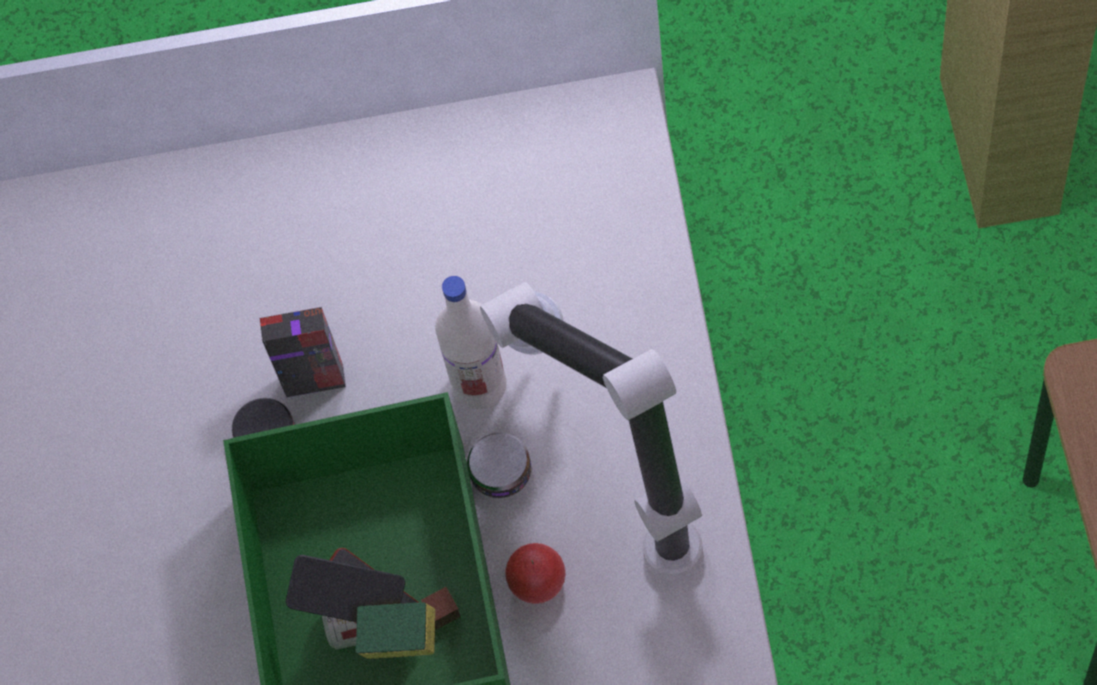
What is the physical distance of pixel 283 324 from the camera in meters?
3.404

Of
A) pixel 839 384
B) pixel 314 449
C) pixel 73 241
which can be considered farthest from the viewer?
pixel 839 384

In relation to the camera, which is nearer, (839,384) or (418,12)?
(418,12)

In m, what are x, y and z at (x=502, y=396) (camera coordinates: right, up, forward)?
(-0.063, -0.074, 3.532)

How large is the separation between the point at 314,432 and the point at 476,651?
357mm

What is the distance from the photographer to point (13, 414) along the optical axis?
3584 millimetres

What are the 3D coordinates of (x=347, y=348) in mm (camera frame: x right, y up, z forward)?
(-280, -8, 3584)

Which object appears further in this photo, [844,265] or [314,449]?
[844,265]

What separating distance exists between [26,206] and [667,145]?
0.931 m

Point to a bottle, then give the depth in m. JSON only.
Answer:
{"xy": [469, 348], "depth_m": 3.357}

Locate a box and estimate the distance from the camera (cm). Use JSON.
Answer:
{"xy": [302, 352], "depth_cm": 344.2}

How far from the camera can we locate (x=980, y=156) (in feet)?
14.213

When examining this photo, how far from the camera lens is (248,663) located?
11.143 ft

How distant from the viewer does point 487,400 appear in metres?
3.506

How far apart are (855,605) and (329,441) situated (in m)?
1.168

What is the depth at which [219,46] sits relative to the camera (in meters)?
3.523

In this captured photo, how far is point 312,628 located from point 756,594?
0.589 meters

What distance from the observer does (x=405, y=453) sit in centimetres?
348.5

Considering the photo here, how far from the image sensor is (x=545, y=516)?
135.83 inches
